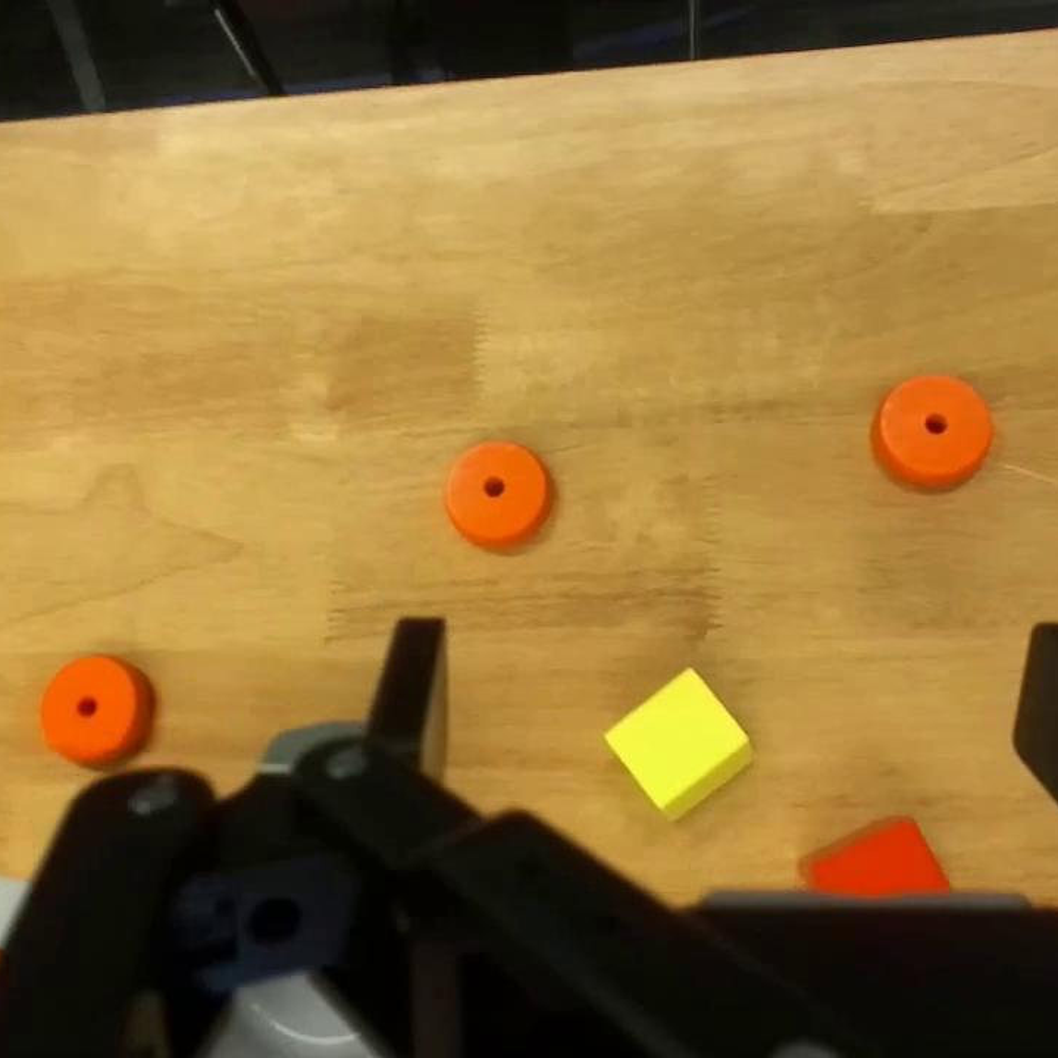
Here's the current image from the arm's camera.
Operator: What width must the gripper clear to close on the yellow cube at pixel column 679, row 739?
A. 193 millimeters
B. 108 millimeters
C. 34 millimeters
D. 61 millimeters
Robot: C
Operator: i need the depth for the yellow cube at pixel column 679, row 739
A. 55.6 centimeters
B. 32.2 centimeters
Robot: B
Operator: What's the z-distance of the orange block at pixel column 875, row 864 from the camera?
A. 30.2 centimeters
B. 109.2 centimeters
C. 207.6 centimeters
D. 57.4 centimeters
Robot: A
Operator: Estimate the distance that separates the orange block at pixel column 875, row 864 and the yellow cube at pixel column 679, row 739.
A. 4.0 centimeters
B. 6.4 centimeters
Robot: B
